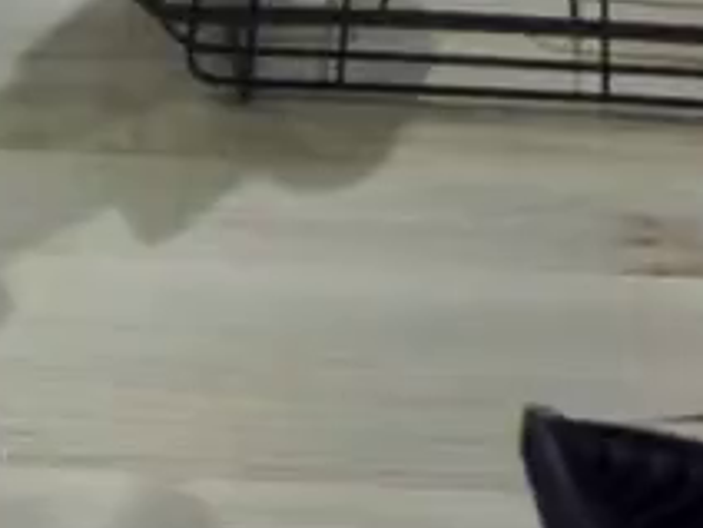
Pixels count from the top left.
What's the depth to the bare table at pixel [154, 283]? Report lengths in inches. around 20 in
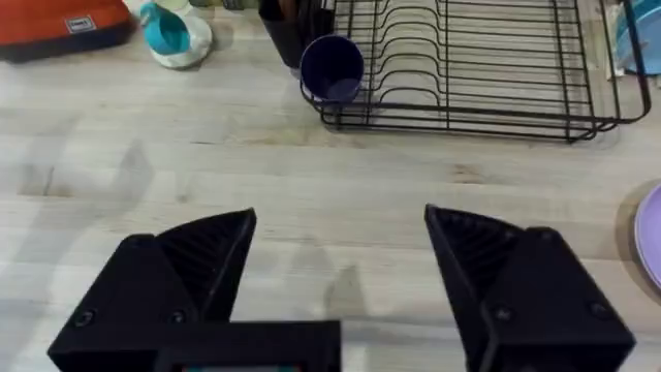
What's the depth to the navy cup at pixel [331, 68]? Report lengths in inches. around 20 in
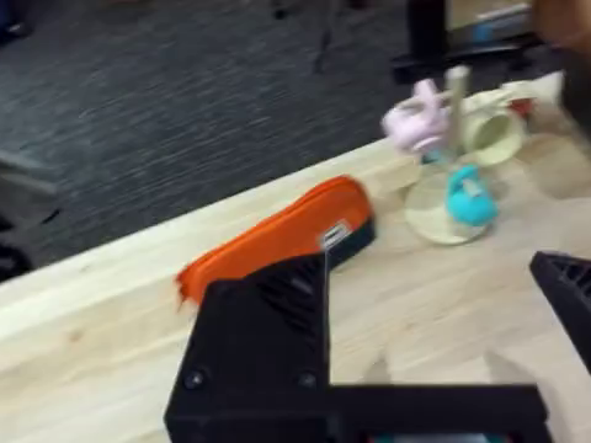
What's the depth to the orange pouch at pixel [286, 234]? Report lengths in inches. around 19 in
